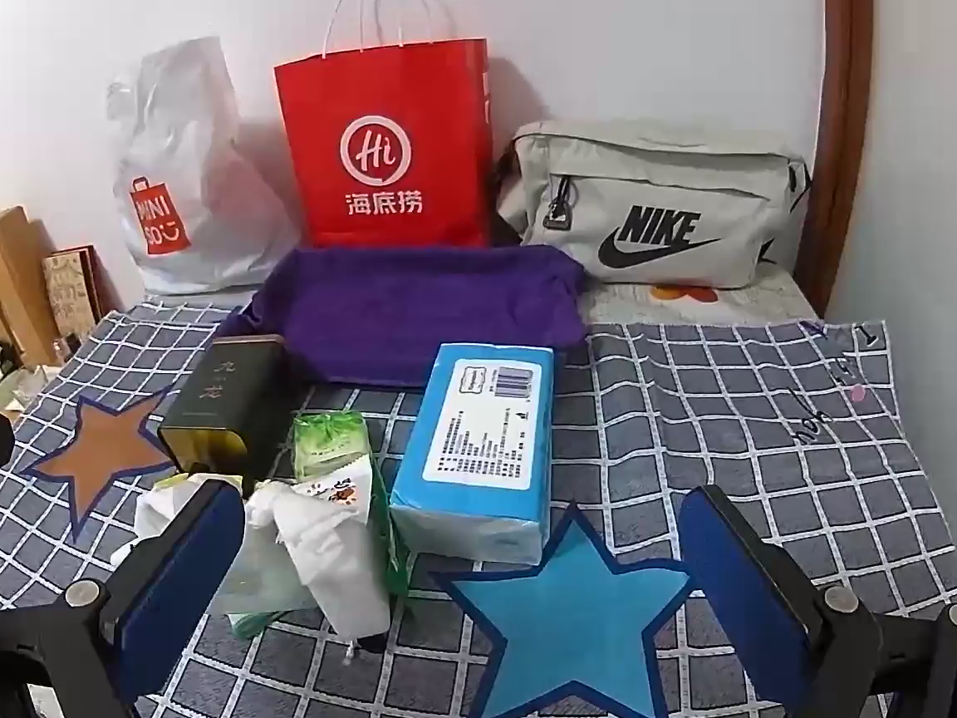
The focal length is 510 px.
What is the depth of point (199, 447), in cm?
34.6
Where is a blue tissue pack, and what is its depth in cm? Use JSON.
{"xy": [473, 479], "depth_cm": 29.4}
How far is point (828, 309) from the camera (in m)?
0.647
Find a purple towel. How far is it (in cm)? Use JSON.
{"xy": [357, 315], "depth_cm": 54.9}
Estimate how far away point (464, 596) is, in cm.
28.5
